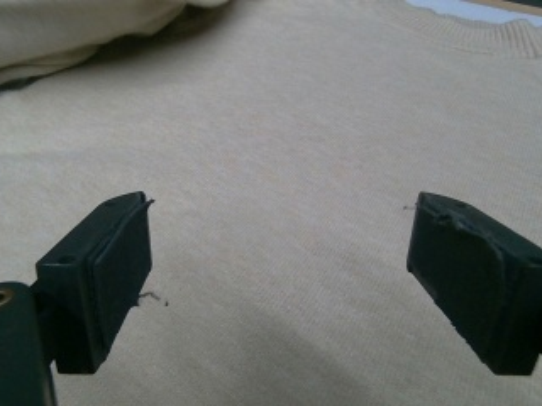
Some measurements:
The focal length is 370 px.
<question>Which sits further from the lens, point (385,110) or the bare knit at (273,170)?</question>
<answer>point (385,110)</answer>
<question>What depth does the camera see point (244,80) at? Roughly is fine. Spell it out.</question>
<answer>twenty-six centimetres</answer>
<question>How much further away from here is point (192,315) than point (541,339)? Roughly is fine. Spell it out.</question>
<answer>six centimetres</answer>
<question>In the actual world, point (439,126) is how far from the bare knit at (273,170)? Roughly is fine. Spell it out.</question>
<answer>eleven centimetres</answer>
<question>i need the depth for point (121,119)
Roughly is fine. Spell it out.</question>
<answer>twenty-two centimetres</answer>
